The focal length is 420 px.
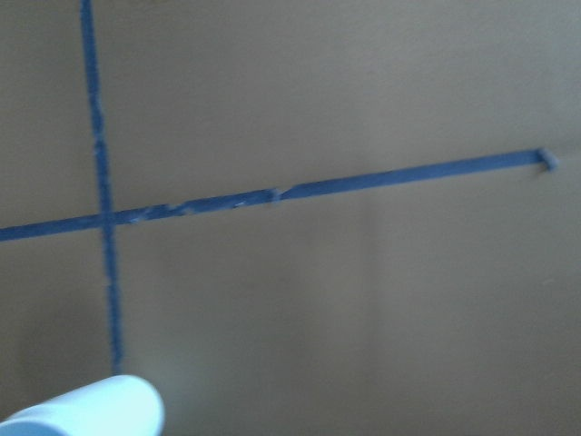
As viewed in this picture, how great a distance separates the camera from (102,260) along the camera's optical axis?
11.99 inches

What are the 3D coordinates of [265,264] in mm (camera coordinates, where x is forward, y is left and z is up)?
(294, 18, -34)

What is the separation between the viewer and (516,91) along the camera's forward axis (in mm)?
284

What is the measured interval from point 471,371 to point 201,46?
0.293 meters

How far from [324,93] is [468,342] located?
19.6cm

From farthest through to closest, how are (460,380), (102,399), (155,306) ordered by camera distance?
(155,306)
(460,380)
(102,399)

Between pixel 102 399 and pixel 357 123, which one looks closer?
pixel 102 399

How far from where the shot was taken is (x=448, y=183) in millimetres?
285

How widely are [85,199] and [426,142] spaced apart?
247 millimetres

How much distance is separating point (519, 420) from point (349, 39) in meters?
0.282

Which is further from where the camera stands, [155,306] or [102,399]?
[155,306]

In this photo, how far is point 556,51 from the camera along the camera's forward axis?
0.283m

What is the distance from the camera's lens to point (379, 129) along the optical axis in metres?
0.291

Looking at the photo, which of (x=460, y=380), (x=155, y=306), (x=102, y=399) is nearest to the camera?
(x=102, y=399)

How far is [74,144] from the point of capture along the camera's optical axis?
31.0cm

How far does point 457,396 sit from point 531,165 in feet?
0.532

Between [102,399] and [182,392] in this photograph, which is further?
[182,392]

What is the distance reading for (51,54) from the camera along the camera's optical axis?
31.5 centimetres

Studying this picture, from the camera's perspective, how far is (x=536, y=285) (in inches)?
10.94

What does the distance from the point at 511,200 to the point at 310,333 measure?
0.163 m

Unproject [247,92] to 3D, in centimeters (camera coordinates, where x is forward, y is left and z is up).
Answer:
(30.0, 3.2, 8.9)

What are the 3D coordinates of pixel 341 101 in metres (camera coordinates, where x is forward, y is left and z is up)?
(0.294, -0.035, 0.081)

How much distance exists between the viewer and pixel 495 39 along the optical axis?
0.940 feet
